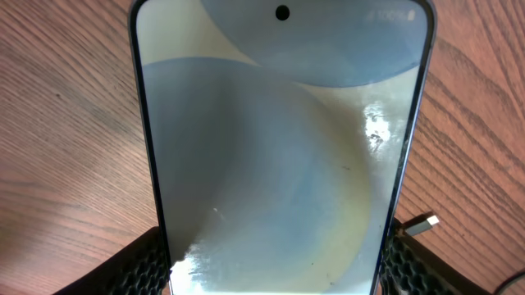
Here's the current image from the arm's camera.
The horizontal and vertical correction to target the phone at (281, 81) is 0.6 centimeters right and 5.7 centimeters up.
